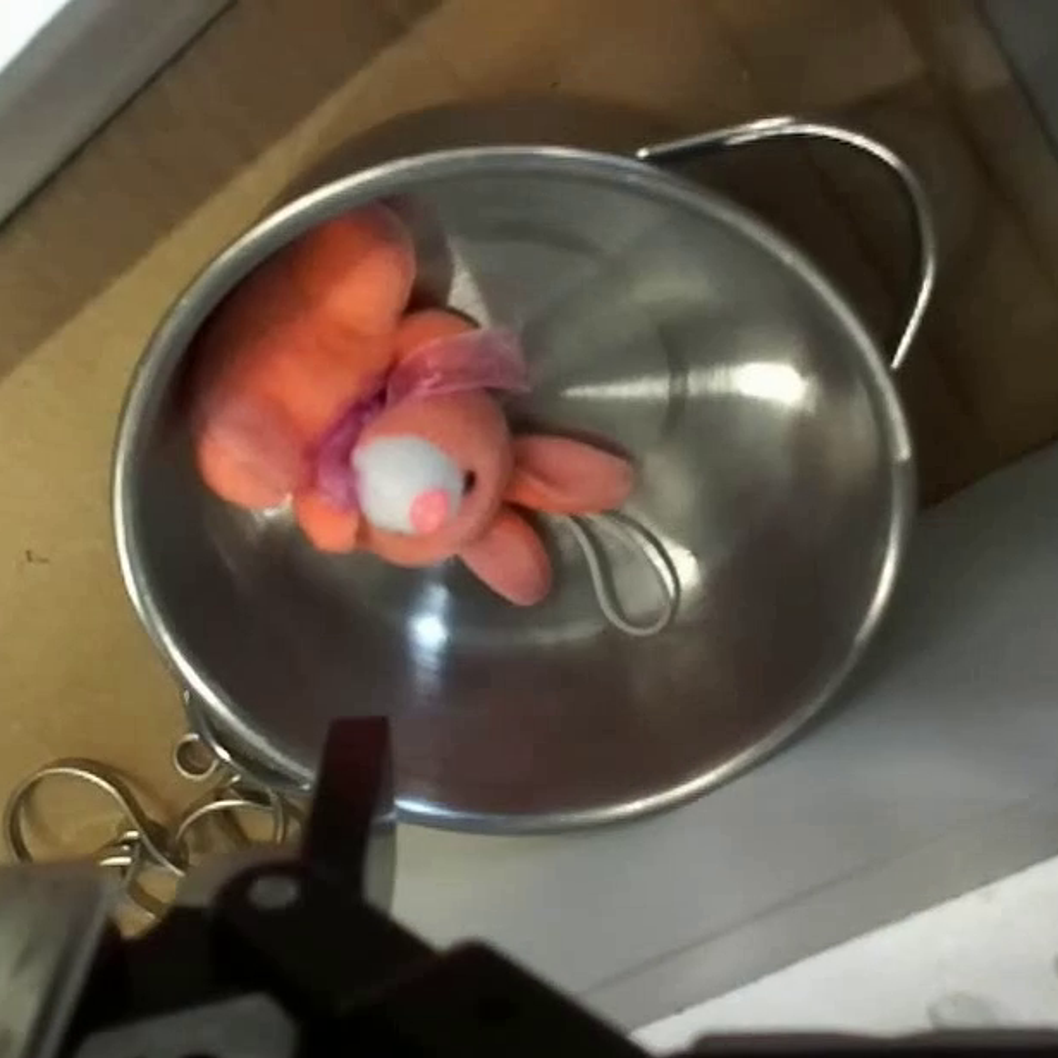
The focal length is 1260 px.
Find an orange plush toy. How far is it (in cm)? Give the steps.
Pixel: (346, 418)
Endpoints: (301, 528), (505, 332)
Size in pixels = sqrt((505 - 301)^2 + (528 - 332)^2) = 283 px
Physical size: about 4.9 cm
Distance from the camera = focal length * physical size / size in pixels = 1260 * 4.9 / 283 = 21.8 cm
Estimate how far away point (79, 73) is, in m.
0.17
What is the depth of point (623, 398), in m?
0.22
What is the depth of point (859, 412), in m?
0.19
